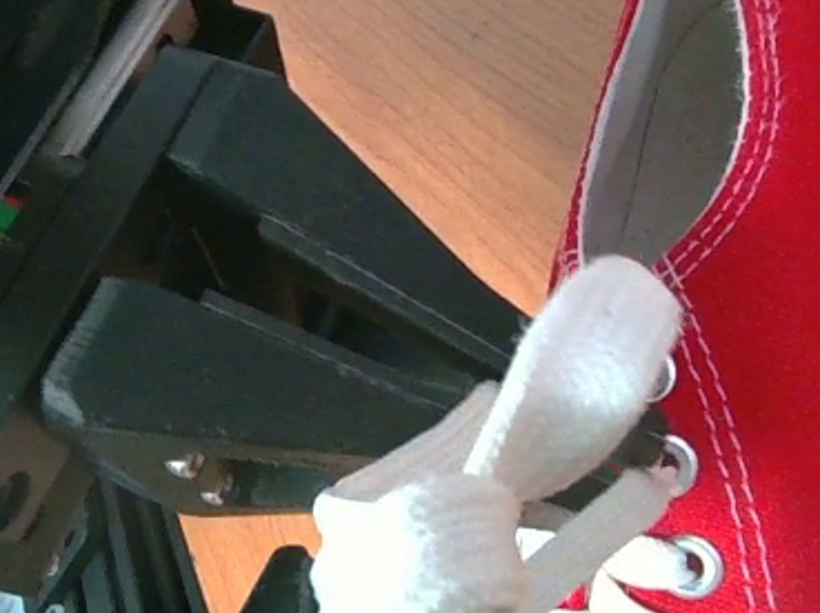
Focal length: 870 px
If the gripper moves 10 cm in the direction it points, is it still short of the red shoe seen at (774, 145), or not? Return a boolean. False
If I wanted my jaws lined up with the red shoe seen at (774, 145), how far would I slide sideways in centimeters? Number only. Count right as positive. +7.3
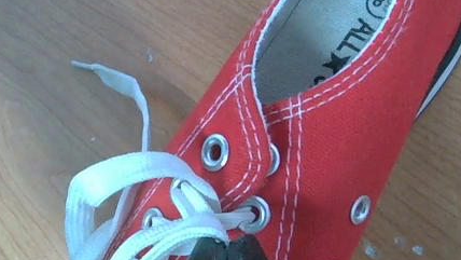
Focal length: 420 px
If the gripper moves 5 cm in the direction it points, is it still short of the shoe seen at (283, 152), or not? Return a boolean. False
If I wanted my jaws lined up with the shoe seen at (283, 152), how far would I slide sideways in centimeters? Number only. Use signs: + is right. +1.5
